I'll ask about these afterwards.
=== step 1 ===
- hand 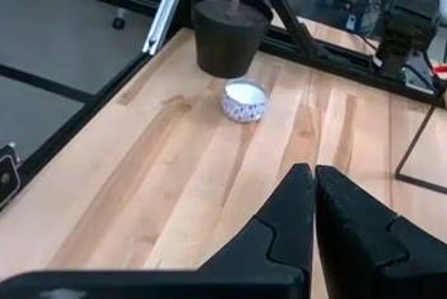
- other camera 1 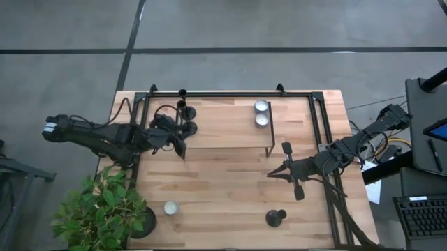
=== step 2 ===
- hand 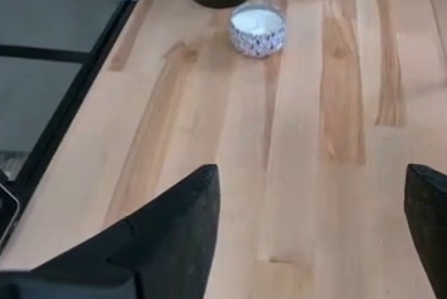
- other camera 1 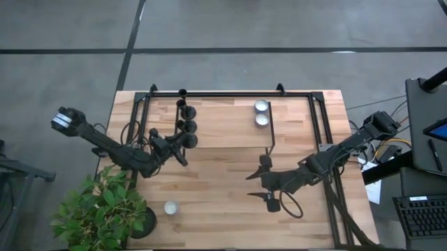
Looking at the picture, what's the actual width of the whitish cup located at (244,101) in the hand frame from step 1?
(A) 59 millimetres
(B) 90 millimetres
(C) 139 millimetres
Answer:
A
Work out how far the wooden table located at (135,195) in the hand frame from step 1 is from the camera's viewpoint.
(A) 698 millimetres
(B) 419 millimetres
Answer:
B
